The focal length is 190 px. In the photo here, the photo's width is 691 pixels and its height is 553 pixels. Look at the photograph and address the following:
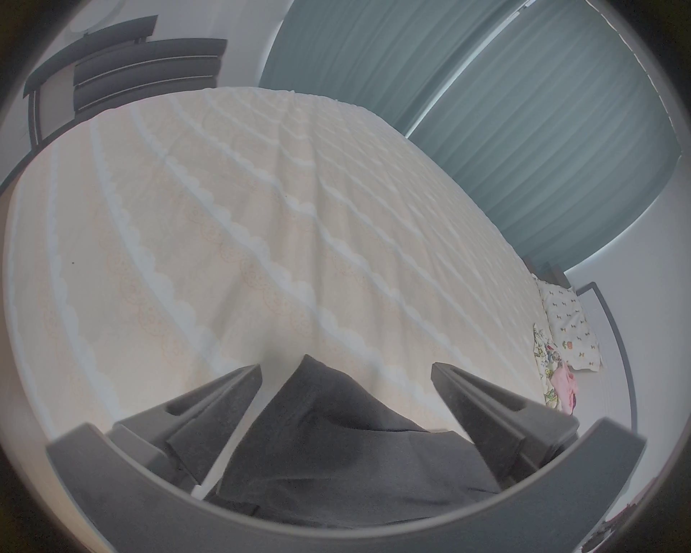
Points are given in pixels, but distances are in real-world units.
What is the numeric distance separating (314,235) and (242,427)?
17.2cm

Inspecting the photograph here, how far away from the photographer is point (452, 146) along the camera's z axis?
1042 millimetres

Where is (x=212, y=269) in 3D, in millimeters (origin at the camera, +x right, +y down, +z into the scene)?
(-102, -6, 124)

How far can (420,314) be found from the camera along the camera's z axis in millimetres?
212

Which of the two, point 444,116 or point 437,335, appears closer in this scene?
point 437,335

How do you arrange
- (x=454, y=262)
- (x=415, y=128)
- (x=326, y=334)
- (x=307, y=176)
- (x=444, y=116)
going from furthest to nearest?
(x=415, y=128) > (x=444, y=116) > (x=454, y=262) > (x=307, y=176) > (x=326, y=334)

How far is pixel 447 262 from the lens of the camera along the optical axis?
314mm

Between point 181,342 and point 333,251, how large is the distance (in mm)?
153

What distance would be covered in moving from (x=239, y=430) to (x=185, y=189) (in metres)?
0.212

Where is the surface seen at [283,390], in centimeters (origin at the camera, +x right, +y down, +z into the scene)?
(-4.0, 7.4, 10.6)

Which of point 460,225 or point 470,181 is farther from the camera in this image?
point 470,181

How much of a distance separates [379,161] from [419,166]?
1.027 feet

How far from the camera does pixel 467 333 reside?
24.5 cm

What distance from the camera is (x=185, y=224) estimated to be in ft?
0.417

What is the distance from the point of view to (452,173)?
1161 mm

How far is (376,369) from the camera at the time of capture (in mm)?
151

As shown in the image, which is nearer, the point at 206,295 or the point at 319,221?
the point at 206,295

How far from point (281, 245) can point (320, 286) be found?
0.170 feet

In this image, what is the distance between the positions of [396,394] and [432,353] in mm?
71

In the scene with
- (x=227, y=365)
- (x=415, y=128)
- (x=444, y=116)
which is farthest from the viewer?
(x=415, y=128)

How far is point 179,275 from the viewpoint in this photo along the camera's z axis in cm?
10.9

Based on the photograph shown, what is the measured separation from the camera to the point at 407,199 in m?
0.363

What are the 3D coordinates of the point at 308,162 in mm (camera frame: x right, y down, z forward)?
(-55, -172, 253)
